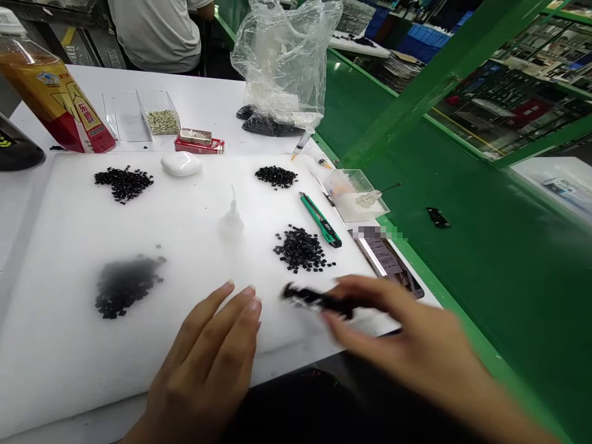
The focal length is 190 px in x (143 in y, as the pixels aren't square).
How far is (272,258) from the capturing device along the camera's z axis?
0.859ft

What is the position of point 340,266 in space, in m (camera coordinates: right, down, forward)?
(0.061, 0.084, 0.293)

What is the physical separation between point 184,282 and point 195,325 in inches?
2.94

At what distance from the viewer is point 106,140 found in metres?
0.27

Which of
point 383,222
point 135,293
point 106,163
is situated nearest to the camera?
point 135,293

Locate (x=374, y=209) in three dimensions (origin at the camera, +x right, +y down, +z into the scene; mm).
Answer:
(131, -29, 362)

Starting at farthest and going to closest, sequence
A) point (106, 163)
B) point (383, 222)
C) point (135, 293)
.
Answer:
point (383, 222), point (106, 163), point (135, 293)

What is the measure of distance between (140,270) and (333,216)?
0.984 feet

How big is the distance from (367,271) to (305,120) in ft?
1.50

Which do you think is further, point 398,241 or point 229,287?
point 398,241

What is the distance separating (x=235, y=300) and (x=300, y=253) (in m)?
0.13

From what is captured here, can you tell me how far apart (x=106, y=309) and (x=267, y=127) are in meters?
0.51

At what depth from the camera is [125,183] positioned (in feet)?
0.78

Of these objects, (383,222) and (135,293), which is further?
(383,222)

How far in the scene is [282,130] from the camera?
46.0 cm

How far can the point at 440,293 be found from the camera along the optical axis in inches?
14.16

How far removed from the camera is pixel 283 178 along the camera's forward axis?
1.154ft

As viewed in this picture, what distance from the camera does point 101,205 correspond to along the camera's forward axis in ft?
0.70

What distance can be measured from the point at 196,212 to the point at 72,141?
0.25 m

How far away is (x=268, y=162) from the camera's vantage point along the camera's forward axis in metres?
0.37

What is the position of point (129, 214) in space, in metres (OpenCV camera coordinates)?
(-0.222, -0.013, 0.221)

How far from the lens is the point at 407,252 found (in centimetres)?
41.4

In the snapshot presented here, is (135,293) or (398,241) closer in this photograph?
(135,293)
